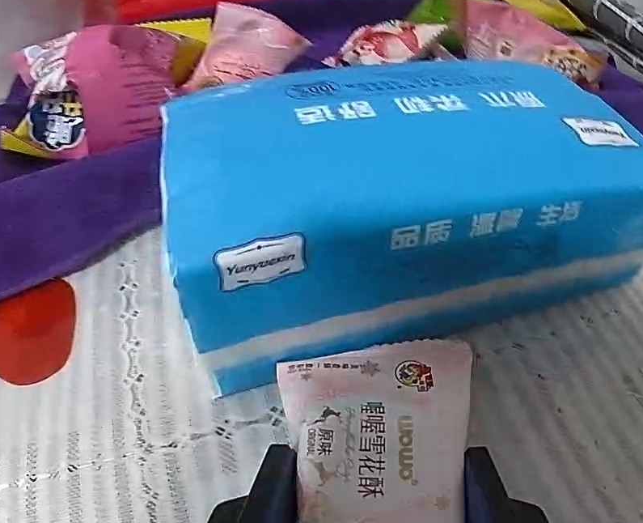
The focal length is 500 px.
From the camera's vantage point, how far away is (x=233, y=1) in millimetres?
340

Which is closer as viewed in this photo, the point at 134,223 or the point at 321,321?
the point at 321,321

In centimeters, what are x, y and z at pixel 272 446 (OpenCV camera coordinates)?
(-1.2, 4.3, 11.1)

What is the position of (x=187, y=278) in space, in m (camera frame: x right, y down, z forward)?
(-0.028, 0.003, 0.101)

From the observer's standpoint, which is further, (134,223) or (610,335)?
(134,223)

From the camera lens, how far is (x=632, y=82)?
0.765 ft

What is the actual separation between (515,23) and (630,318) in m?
0.167

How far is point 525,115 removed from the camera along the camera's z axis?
137 millimetres

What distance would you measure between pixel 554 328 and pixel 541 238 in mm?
43

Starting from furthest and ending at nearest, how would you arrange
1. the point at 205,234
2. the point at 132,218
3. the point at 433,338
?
the point at 132,218, the point at 433,338, the point at 205,234

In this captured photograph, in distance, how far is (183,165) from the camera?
12.2 cm

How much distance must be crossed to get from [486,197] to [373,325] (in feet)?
0.150

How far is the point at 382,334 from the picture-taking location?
0.450ft

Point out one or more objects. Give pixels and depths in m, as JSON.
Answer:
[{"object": "pale pink snack packet", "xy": [376, 461], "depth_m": 0.103}, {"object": "blue tissue pack", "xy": [409, 200], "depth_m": 0.111}]

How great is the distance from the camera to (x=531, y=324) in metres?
0.154

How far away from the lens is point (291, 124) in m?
0.130

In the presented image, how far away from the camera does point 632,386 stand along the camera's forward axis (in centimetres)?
13.4

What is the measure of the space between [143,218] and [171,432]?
0.090 m
